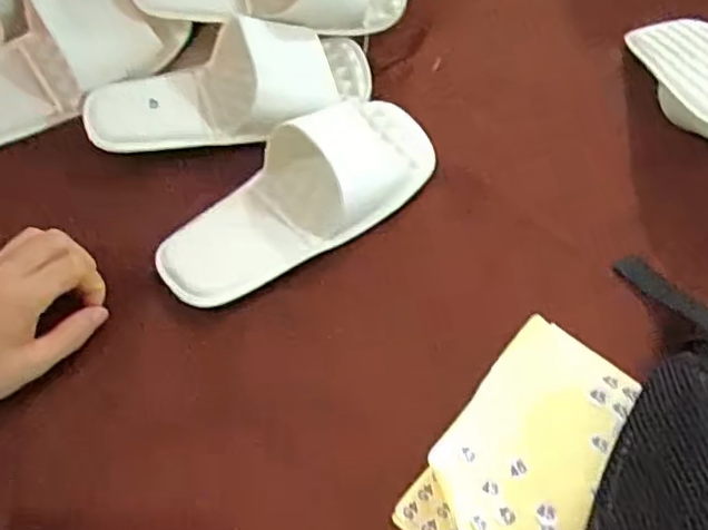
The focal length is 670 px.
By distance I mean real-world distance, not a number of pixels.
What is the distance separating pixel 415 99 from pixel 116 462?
0.364m

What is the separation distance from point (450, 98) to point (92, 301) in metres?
0.329

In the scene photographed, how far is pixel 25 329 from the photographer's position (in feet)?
1.326

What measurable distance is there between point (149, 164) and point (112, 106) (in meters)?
0.056

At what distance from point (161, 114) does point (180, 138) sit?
27 millimetres

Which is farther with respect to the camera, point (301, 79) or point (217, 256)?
point (301, 79)

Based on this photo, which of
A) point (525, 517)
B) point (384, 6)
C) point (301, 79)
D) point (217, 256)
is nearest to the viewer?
point (525, 517)

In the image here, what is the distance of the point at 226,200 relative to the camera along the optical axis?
1.647ft

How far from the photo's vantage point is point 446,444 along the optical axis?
398 millimetres

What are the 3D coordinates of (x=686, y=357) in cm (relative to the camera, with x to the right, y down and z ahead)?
(21.0, 5.9, 42.3)

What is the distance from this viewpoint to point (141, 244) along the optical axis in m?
0.482

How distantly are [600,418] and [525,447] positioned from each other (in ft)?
0.178

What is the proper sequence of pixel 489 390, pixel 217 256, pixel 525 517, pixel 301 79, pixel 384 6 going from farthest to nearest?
pixel 384 6, pixel 301 79, pixel 217 256, pixel 489 390, pixel 525 517

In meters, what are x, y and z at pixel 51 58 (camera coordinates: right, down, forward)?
(-0.246, -0.168, 0.546)

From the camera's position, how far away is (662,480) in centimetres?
36.7

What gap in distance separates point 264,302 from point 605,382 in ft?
0.750

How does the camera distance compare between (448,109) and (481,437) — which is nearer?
(481,437)

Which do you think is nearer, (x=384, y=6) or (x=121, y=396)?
(x=121, y=396)

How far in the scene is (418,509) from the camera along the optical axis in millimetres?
382

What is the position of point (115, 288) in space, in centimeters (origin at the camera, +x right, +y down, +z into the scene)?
(-16.4, 1.6, 46.2)

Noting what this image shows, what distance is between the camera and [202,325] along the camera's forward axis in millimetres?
446

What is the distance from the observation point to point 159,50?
0.561 meters

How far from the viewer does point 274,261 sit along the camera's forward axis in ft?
1.540
